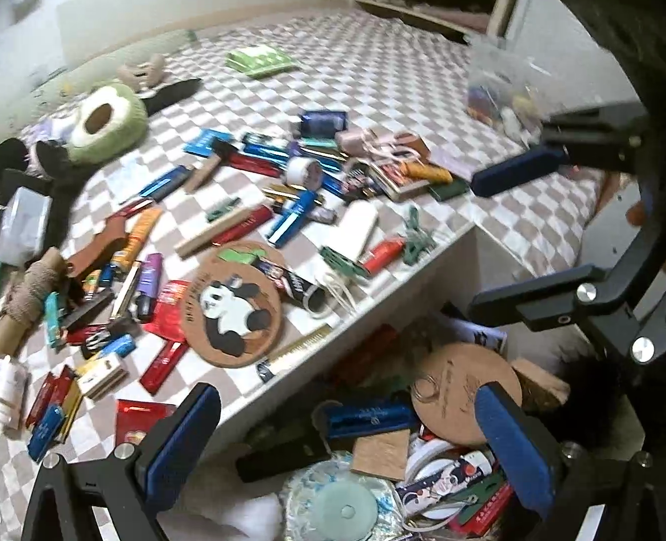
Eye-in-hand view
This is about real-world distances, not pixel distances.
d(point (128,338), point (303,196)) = 25.5 cm
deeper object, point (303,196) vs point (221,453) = point (303,196)
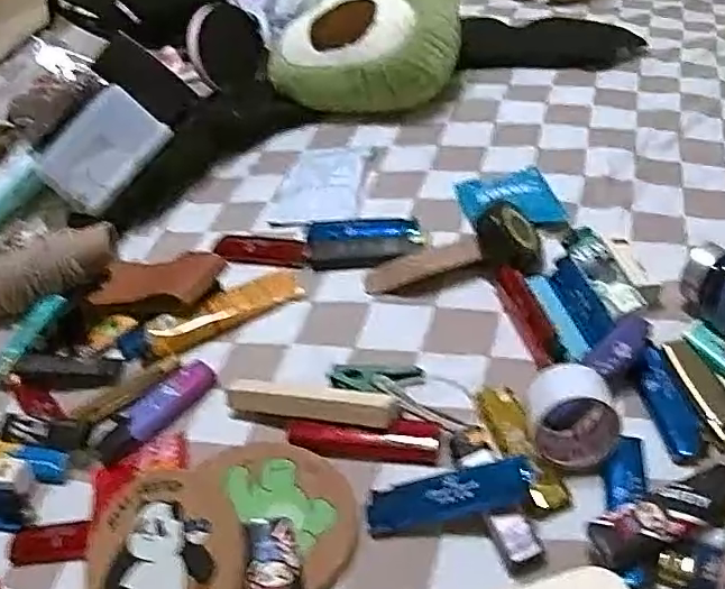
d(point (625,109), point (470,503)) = 42.0 cm
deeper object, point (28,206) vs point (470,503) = point (28,206)
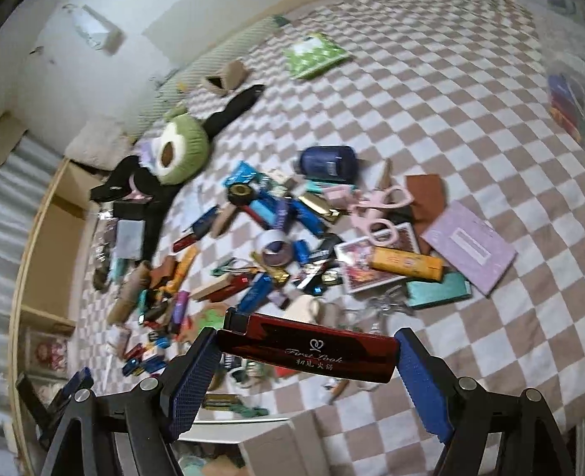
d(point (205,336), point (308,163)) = 30.2 cm
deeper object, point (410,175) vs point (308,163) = point (308,163)
